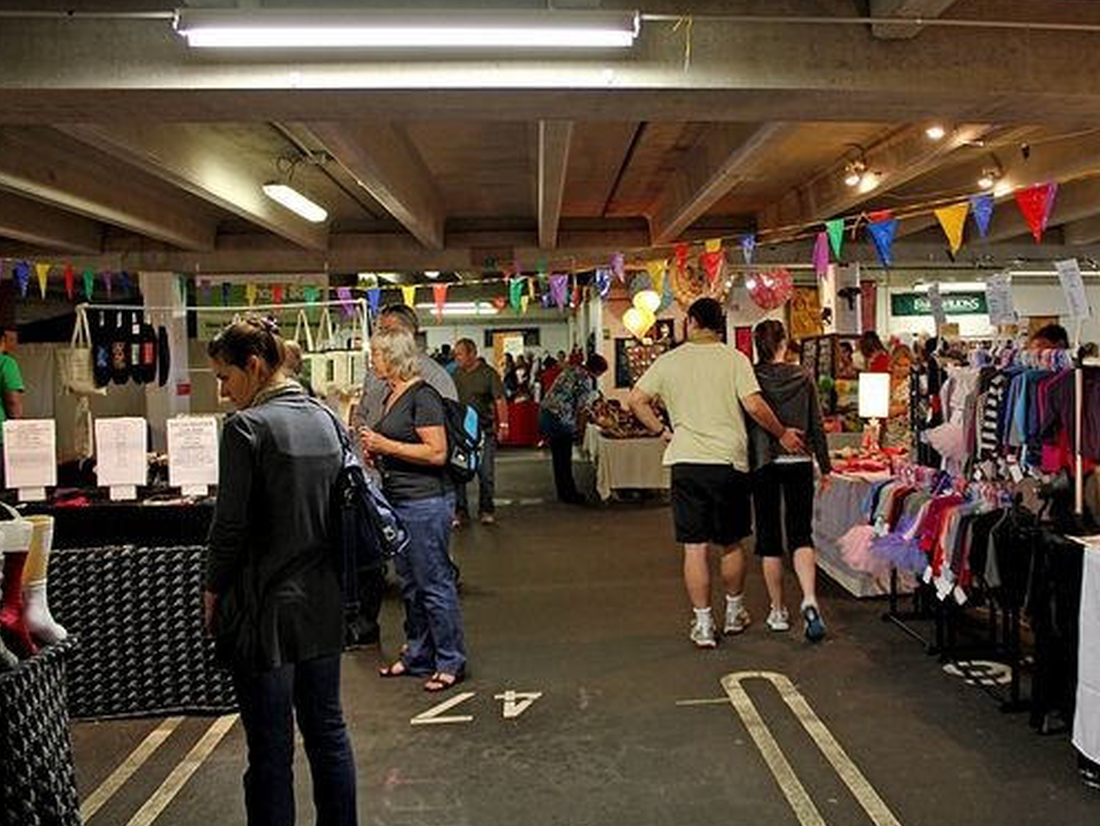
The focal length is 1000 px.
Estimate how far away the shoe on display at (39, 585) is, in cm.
183.4
